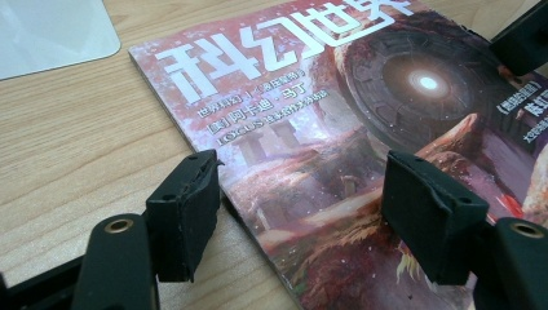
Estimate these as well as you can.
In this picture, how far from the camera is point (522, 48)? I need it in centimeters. 14.3
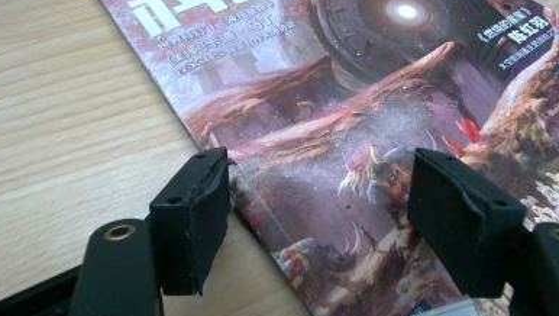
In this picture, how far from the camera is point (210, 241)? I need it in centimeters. 7.9
